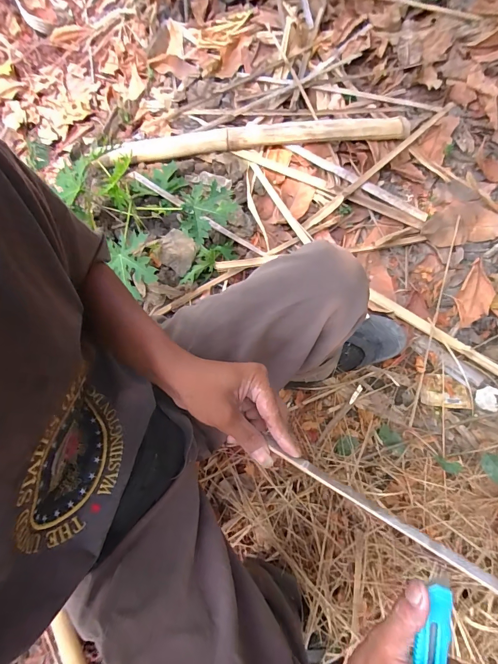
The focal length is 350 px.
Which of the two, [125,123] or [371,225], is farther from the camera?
[125,123]

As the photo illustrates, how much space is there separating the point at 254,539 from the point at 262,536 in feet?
0.062

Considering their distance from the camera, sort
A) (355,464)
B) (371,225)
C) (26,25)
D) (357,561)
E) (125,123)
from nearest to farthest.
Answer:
(357,561) → (355,464) → (371,225) → (125,123) → (26,25)

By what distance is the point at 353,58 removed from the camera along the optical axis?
1.116 metres

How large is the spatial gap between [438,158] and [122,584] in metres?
1.236

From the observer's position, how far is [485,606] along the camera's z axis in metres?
0.600

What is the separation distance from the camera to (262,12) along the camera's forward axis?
3.898 feet

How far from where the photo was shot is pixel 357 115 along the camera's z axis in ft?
3.514

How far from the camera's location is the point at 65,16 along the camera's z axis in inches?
59.49

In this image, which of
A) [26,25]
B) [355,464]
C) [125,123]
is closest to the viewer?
[355,464]

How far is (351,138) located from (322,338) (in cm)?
84.3

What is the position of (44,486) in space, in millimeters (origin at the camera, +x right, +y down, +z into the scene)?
(-177, 134, 305)

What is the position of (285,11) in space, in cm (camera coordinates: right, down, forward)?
(12.2, -107.4, 117.8)

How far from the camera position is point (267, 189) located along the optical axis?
0.989 meters

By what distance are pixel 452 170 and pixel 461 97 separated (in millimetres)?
280

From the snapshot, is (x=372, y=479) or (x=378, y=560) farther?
(x=372, y=479)

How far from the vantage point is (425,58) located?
1.159 meters

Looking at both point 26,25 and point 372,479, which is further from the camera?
point 26,25

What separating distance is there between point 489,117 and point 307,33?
64.9 centimetres

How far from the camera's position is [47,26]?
147.2cm

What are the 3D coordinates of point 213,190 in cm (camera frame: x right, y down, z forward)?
(-7.8, -31.1, 77.5)

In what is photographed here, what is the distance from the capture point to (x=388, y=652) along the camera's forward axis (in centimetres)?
24.9

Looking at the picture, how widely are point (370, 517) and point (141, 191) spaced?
35.55 inches
